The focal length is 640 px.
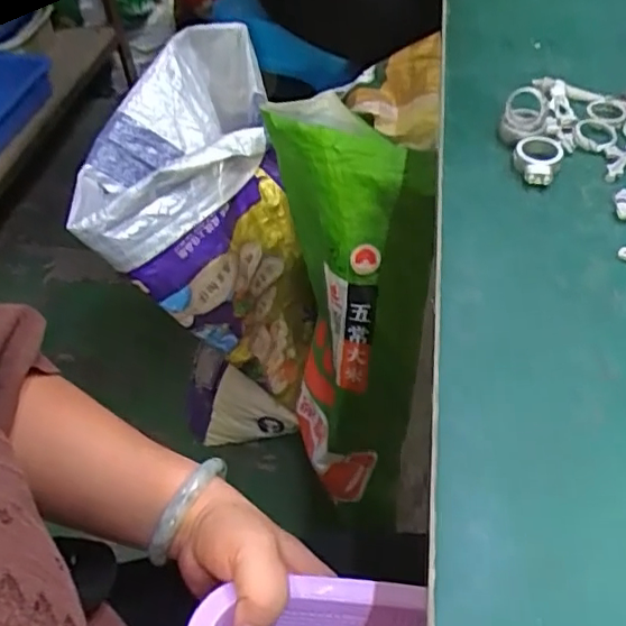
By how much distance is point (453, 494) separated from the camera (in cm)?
24.3

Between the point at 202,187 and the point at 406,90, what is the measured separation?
10.15 inches

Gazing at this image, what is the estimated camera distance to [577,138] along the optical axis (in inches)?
14.68

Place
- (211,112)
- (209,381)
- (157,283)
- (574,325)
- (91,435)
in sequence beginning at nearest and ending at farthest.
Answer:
1. (574,325)
2. (91,435)
3. (157,283)
4. (211,112)
5. (209,381)

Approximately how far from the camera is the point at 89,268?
1.36 metres

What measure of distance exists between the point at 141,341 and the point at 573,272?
1.05 meters

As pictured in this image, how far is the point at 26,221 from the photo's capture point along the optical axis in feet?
4.63

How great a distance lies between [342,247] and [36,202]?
1065 millimetres

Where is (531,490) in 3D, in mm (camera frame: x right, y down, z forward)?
(84, 68, 246)

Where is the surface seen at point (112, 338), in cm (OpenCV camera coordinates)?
(-40.5, 5.1, 129.4)

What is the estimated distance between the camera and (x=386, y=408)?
0.77 metres

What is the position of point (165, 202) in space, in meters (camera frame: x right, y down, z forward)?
(-0.166, -0.124, 0.720)

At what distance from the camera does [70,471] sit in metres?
0.36

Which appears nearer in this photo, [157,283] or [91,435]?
[91,435]

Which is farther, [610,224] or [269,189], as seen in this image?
[269,189]

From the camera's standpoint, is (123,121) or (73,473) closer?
(73,473)

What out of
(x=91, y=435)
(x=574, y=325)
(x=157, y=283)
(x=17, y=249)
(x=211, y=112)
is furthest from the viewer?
(x=17, y=249)

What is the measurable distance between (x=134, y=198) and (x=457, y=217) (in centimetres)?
45.7

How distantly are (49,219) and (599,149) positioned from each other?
50.59 inches

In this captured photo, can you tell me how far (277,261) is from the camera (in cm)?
85.3

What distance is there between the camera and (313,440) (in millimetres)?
866

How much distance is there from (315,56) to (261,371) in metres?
0.47

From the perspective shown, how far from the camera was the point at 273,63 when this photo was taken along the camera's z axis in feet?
3.36
